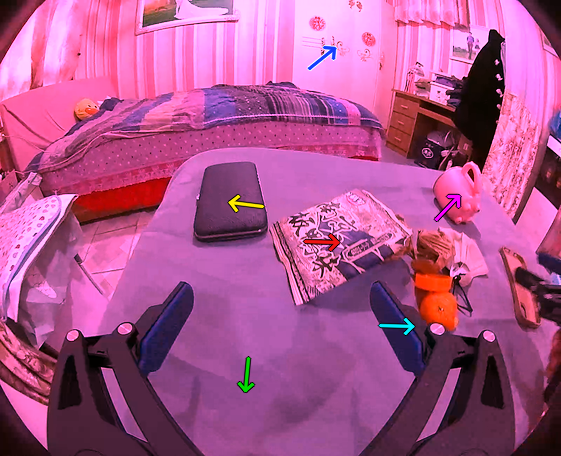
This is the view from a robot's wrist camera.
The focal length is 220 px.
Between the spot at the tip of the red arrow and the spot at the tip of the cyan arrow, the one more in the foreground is the spot at the tip of the cyan arrow.
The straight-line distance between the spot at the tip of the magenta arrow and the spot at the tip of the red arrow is 9.4 in.
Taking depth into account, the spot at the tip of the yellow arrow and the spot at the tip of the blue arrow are 106.5 in apart.
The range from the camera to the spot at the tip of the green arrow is 4.3 in.
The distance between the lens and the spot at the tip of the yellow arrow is 9.8 in.
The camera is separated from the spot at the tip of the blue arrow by 74.3 in.
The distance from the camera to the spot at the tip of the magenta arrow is 9.8 in.
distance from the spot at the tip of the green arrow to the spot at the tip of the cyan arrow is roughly 4.4 in
